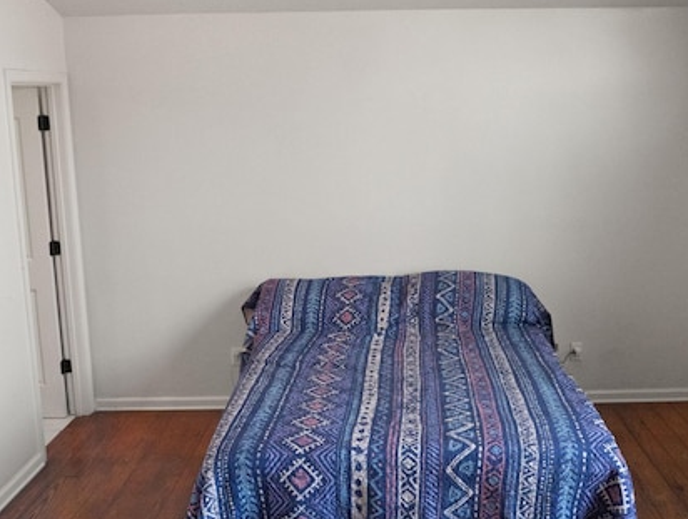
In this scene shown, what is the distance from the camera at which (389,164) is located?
3972mm

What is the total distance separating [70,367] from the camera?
423 centimetres

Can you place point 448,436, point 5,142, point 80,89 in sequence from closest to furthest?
point 448,436 → point 5,142 → point 80,89

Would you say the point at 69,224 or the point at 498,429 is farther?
the point at 69,224

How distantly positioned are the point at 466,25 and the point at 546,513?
2472 millimetres

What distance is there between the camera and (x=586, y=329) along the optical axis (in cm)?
411

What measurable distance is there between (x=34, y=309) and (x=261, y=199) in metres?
1.35

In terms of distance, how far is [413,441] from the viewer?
2529 millimetres

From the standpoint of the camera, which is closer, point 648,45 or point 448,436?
point 448,436

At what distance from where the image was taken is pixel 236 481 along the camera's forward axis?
2.48m

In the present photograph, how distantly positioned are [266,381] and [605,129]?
7.29 feet

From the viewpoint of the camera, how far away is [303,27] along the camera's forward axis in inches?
151

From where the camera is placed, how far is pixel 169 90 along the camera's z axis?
3.94 meters

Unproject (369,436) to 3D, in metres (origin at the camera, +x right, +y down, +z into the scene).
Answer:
(0.09, 0.60, 2.56)

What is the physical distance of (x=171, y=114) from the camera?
3.96 metres

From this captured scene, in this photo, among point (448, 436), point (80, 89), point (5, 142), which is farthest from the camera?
point (80, 89)

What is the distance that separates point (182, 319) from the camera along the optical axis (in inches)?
165

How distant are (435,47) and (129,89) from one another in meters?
1.61

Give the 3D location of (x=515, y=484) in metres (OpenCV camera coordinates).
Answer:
(0.56, 0.73, 2.42)

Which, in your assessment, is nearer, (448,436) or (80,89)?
(448,436)

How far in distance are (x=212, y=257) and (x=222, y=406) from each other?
33.7 inches

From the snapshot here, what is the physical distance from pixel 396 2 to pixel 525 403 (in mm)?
2116

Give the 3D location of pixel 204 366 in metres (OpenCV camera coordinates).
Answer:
(-0.77, 0.59, 4.25)
